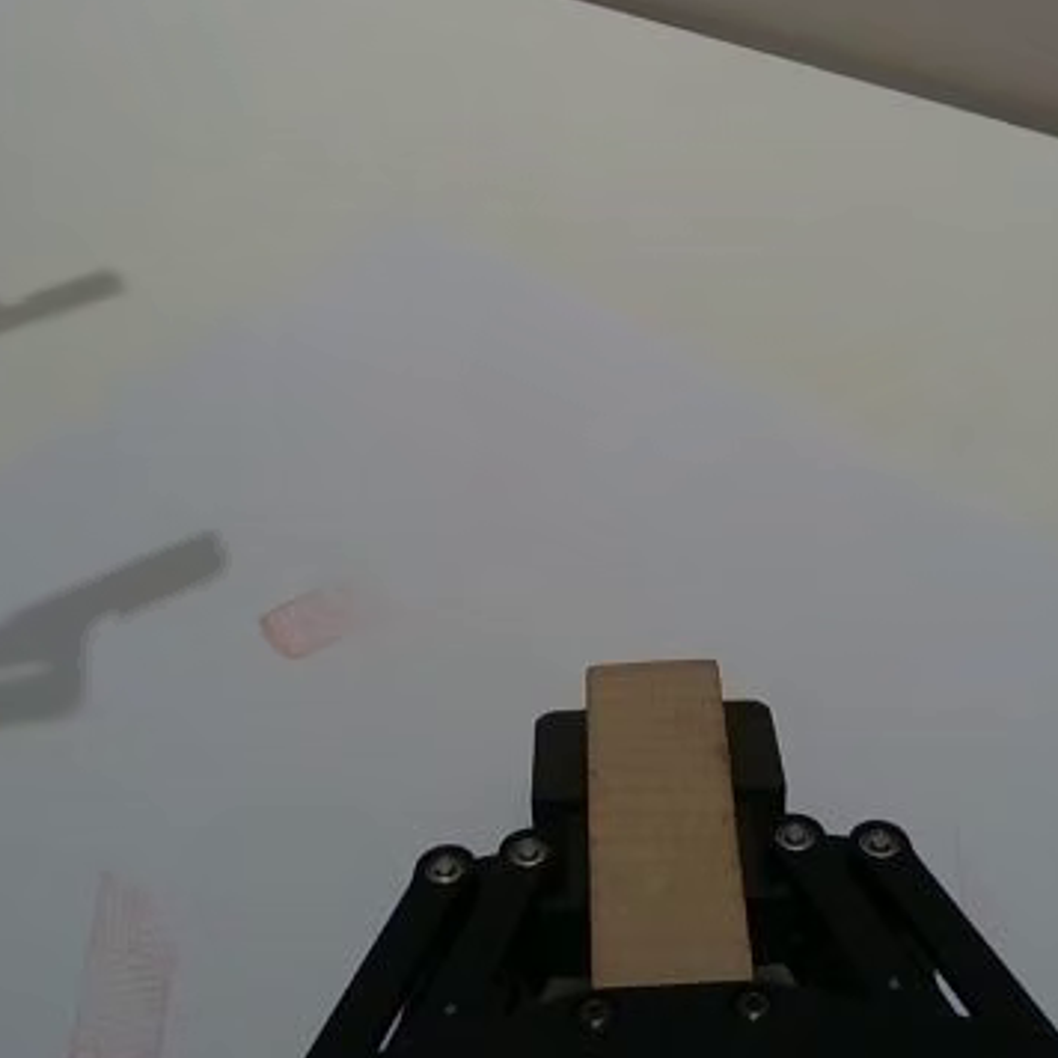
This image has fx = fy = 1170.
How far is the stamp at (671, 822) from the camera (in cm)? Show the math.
Real size ≈ 1.9 cm
Edges: (591, 826), (736, 819)
Size in pixels = √((736 - 591)² + (826 - 819)²) = 145 px
Distance = focal length × real size / size in pixels = 1170 × 1.9 / 145 = 15.3 cm
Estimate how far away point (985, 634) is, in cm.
19.9
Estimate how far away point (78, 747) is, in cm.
18.5
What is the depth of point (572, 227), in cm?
27.3
